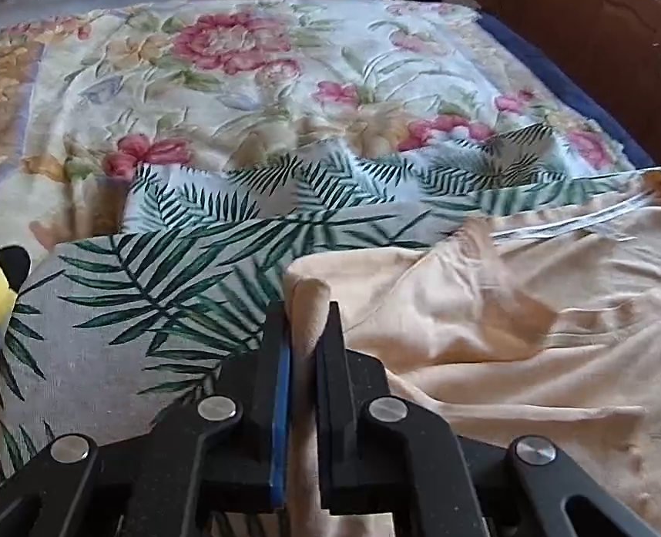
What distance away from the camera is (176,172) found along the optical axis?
0.61m

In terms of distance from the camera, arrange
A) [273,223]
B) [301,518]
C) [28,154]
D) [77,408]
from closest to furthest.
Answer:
[301,518]
[77,408]
[273,223]
[28,154]

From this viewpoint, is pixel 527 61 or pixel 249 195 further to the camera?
pixel 527 61

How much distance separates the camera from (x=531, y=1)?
5.042 feet

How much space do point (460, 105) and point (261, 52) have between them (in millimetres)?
419

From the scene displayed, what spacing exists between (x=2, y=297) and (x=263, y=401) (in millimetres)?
426

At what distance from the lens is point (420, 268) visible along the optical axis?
19.6cm

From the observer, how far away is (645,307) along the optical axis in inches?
9.16

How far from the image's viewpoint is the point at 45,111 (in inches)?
26.77

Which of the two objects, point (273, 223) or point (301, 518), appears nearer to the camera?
point (301, 518)

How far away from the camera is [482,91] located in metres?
0.91

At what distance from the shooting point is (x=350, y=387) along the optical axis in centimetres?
8.7

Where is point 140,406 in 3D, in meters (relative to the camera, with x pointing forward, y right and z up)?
(0.181, -0.077, -0.059)

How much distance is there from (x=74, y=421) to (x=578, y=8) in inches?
71.16

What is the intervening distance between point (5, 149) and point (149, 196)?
277 mm

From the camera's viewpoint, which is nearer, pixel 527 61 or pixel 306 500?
pixel 306 500

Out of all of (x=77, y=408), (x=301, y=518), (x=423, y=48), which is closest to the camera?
(x=301, y=518)

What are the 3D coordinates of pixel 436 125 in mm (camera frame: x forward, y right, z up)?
(788, 187, 244)

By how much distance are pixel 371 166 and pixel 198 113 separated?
1.019 ft

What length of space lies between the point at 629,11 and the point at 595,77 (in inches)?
11.02

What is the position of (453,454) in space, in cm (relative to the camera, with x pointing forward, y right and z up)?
(6.8, 1.9, -2.9)

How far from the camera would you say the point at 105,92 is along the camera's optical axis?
2.490ft

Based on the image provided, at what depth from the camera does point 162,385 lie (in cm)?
18.8
